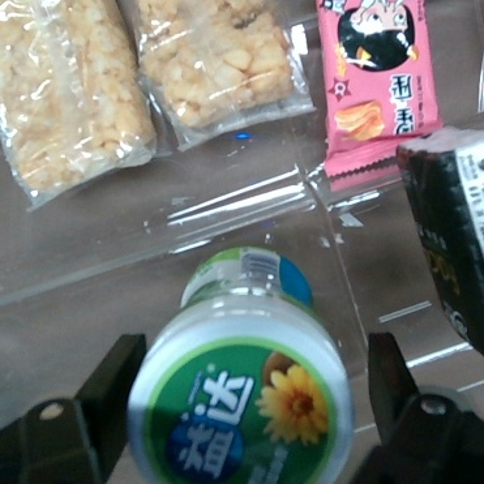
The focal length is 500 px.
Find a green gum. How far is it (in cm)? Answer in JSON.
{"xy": [242, 390], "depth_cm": 11.6}
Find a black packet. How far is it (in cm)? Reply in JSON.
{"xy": [482, 248], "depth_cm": 14.8}
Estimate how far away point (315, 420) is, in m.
0.118
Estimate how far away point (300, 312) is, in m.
0.128
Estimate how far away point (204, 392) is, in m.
0.115
